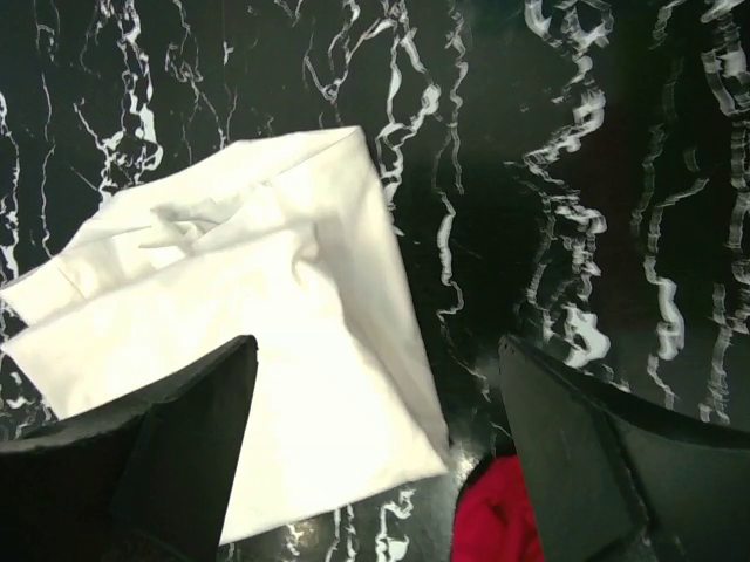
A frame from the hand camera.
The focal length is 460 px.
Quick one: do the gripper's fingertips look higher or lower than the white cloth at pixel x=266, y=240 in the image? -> Lower
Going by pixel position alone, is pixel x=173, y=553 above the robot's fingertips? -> No
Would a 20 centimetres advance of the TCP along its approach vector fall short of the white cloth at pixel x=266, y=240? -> No
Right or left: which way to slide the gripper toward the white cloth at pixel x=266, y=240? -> Left
